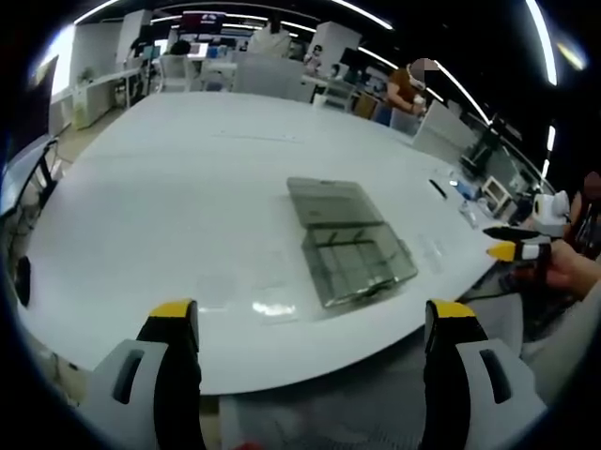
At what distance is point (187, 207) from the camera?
29.5 centimetres

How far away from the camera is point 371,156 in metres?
0.70

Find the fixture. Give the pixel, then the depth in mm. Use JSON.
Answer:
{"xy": [349, 245], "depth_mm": 346}

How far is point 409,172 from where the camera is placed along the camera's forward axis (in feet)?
2.40

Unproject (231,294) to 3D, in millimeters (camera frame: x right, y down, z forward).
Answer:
(-99, 98, 225)

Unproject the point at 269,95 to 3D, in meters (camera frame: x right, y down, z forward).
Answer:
(-0.255, -0.788, 1.094)

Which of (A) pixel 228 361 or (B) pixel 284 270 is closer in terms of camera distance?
(A) pixel 228 361

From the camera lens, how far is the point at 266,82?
102.5cm

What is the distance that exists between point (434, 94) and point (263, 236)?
5.46m

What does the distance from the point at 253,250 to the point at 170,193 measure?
0.20 m

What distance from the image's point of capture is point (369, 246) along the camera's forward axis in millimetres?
358

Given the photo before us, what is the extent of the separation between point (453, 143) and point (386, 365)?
1.57 meters

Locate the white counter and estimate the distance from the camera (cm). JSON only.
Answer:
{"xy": [141, 188], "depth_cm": 28.2}

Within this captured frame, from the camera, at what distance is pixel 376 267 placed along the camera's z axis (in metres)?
0.33

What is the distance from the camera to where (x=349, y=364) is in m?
0.20

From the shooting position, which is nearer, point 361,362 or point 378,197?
point 361,362

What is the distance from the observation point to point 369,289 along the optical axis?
0.781 feet

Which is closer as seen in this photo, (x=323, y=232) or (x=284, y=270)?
(x=284, y=270)

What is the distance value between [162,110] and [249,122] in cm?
40.5
